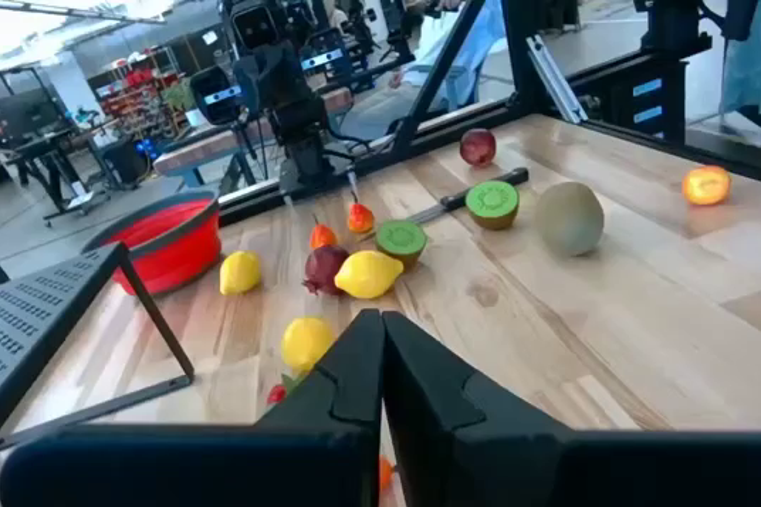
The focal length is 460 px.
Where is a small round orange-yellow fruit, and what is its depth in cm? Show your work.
Position in the image: (709, 182)
Edges: (707, 166), (707, 205)
Span in the image = 205 - 166 = 39 px
Physical span ≈ 3.1 cm
Distance = focal length · physical span / span in the image = 460 · 3.1 / 39 = 36.6 cm
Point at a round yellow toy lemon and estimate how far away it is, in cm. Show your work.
Position in the image: (307, 340)
Edges: (286, 363), (322, 321)
Span in the image = √((322 - 286)² + (363 - 321)²) = 55 px
Physical span ≈ 4.2 cm
Distance = focal length · physical span / span in the image = 460 · 4.2 / 55 = 35.1 cm
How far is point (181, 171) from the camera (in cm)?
166.3
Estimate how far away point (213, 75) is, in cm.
53.6
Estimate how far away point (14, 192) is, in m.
4.532
